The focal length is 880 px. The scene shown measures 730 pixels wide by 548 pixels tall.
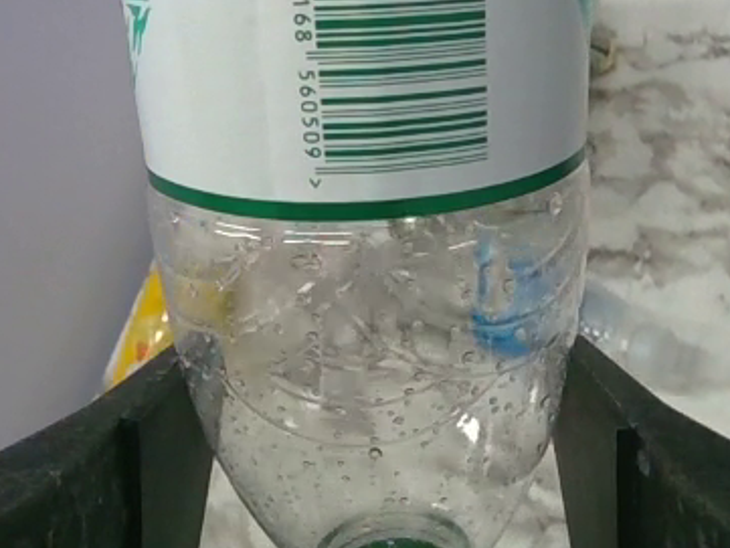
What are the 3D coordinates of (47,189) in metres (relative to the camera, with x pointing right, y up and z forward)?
(-0.304, 0.082, 0.861)

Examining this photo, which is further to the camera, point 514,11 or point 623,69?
point 623,69

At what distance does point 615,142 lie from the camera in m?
0.594

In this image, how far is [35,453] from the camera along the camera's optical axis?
0.097 m

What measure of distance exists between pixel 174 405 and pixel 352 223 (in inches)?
1.46

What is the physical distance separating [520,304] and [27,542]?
0.064 m

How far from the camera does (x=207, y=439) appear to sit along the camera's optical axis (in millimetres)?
131

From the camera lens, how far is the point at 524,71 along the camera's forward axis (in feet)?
0.325

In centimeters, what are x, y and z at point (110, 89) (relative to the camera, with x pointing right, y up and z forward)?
(-25.2, 18.3, 88.1)

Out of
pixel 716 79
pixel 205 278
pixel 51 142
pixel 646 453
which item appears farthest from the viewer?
pixel 51 142

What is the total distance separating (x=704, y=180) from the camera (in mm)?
542

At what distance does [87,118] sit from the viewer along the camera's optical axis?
87.2 cm

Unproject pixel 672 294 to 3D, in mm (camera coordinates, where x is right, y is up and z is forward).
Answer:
(191, -12, 533)

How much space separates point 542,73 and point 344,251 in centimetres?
3.1

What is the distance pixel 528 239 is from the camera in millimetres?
109

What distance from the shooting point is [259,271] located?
0.107 m

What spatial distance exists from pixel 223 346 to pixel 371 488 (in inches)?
1.09

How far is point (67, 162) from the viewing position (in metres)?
0.867

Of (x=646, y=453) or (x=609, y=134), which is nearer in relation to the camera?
(x=646, y=453)

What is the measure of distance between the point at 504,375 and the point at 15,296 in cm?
82.3

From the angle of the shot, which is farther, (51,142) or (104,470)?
(51,142)

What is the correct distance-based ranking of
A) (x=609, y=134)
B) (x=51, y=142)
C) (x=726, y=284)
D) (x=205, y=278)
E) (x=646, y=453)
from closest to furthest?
1. (x=646, y=453)
2. (x=205, y=278)
3. (x=726, y=284)
4. (x=609, y=134)
5. (x=51, y=142)
